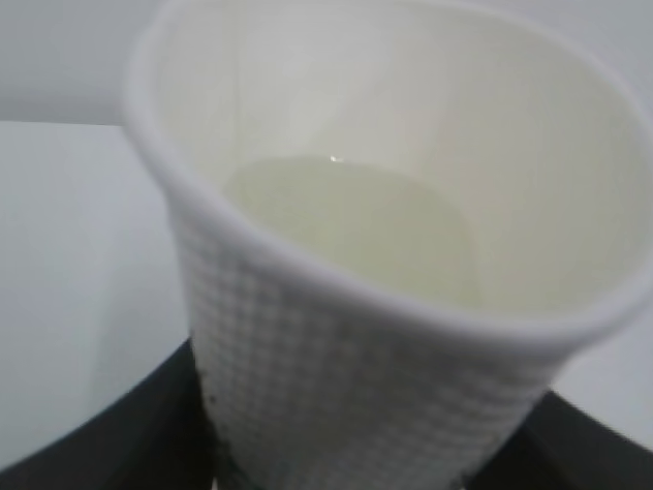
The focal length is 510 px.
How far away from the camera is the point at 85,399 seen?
0.500 feet

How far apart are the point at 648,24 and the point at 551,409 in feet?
1.083

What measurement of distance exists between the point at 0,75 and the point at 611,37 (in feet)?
1.147

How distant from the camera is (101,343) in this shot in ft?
0.549

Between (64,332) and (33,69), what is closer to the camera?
(64,332)

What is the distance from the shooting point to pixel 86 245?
7.79 inches

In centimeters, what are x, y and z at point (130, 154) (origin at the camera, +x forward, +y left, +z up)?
(24.7, 9.5, 4.4)

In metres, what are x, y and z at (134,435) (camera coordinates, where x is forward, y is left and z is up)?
(0.071, 0.026, -0.026)

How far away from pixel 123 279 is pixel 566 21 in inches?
11.20

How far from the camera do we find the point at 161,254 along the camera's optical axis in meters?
0.201

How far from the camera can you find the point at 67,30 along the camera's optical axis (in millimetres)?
249

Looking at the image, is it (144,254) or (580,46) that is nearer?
(144,254)

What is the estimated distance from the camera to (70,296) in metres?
0.179

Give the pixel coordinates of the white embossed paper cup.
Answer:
[390,306]

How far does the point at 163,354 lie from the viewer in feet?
0.552

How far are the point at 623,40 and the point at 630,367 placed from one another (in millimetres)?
221

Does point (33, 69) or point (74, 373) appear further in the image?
point (33, 69)

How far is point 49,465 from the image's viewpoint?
0.065m
